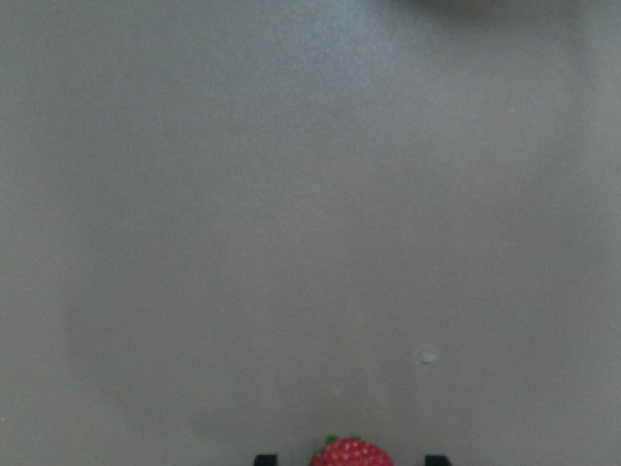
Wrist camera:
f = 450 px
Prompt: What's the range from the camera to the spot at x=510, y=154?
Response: 15.9cm

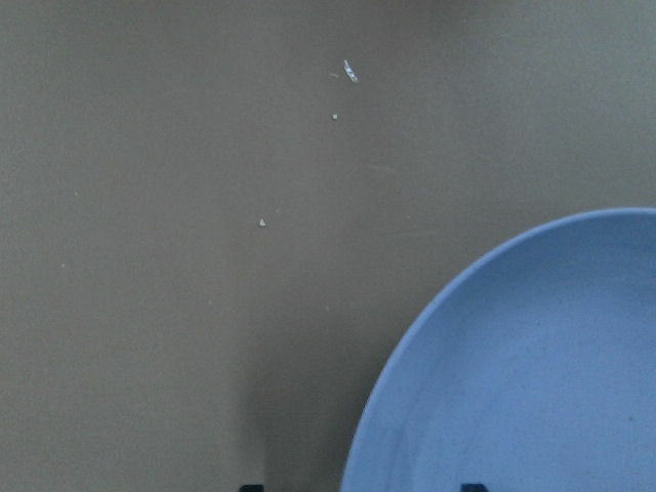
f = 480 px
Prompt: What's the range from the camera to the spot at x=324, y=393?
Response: 16.8cm

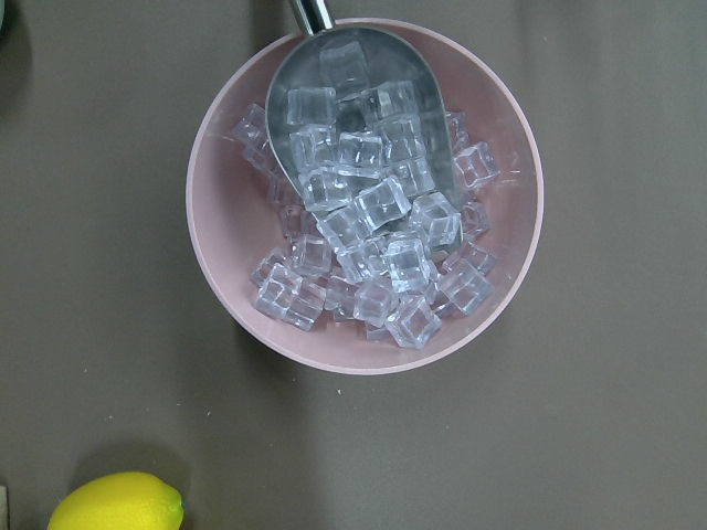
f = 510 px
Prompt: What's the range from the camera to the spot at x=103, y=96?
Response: 38.3cm

